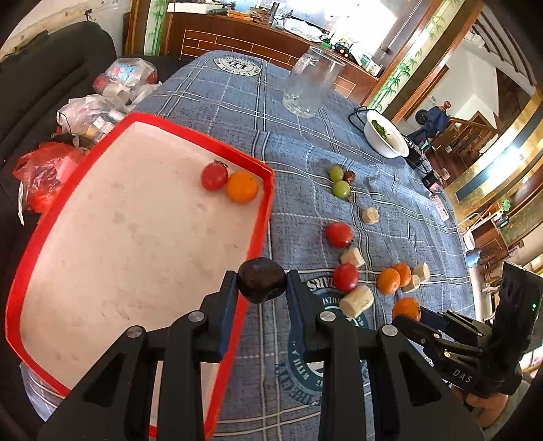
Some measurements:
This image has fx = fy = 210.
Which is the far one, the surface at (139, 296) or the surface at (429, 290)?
the surface at (429, 290)
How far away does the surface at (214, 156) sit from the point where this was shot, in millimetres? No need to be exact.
243 mm
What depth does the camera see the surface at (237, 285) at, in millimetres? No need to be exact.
113 mm
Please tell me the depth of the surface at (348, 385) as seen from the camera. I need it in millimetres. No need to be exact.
43 mm
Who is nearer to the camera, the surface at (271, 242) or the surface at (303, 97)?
the surface at (271, 242)
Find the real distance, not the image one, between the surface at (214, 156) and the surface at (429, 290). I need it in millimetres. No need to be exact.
437 mm
